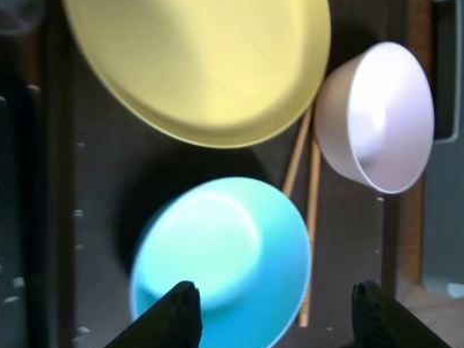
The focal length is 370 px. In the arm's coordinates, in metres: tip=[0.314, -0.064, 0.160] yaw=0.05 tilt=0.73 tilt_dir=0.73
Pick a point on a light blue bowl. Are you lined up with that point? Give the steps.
Light blue bowl: pixel (226, 241)
Going straight down, the gripper lands at: (120, 216)
Gap right in the picture ≈ 0.070 m
Gap up in the picture ≈ -0.023 m
Picture right, in the arm's axes = (cos(yaw), sin(yaw)) = (cos(0.05), sin(0.05)) = (0.999, 0.050)
Picture up, in the arm's axes = (-sin(yaw), cos(yaw)) = (-0.050, 0.999)
Move = gap right · picture right + gap up · picture up = 0.070 · (0.999, 0.050) + (-0.023) · (-0.050, 0.999) = (0.071, -0.019) m
Goal = tip + move = (0.314, -0.064) + (0.071, -0.019) = (0.385, -0.083) m
Length of the move = √(0.071² + (-0.019)²) = 0.073 m
Lined up (within 0.02 m)? 0.073 ≥ 0.02, so no
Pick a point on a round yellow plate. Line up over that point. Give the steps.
Round yellow plate: pixel (203, 31)
Going straight down, the gripper lands at: (120, 216)
Gap right in the picture ≈ 0.053 m
Gap up in the picture ≈ 0.122 m
Picture right, in the arm's axes = (cos(yaw), sin(yaw)) = (cos(0.05), sin(0.05)) = (0.999, 0.050)
Picture up, in the arm's axes = (-sin(yaw), cos(yaw)) = (-0.050, 0.999)
Move = gap right · picture right + gap up · picture up = 0.053 · (0.999, 0.050) + 0.122 · (-0.050, 0.999) = (0.047, 0.125) m
Goal = tip + move = (0.314, -0.064) + (0.047, 0.125) = (0.361, 0.061) m
Length of the move = √(0.047² + 0.125²) = 0.134 m
Lined up before the move (within 0.02 m)? 0.134 ≥ 0.02, so no
